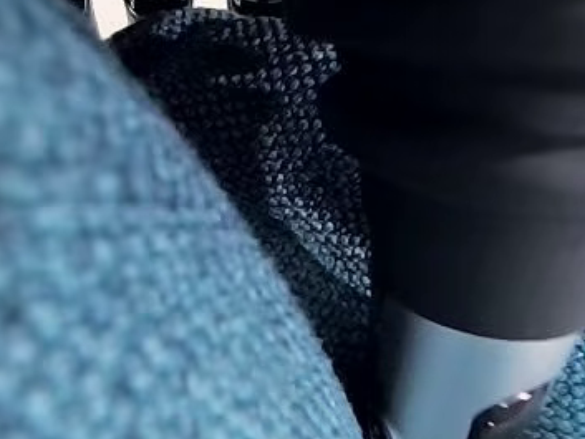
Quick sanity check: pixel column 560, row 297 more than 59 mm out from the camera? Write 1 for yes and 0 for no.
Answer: 1
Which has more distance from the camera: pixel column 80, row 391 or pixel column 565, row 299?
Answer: pixel column 565, row 299
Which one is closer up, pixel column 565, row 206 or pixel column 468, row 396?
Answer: pixel column 565, row 206
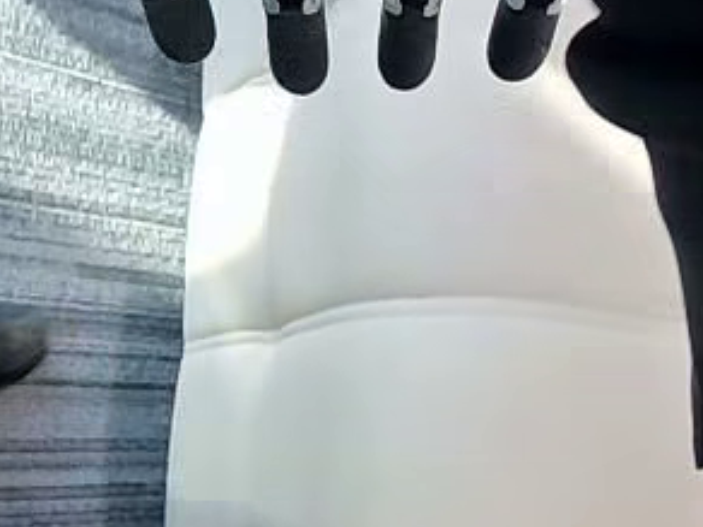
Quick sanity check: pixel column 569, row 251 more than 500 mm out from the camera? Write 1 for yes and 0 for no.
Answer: 0
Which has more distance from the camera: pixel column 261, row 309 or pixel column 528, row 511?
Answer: pixel column 261, row 309
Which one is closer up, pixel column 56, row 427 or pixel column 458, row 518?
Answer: pixel column 458, row 518
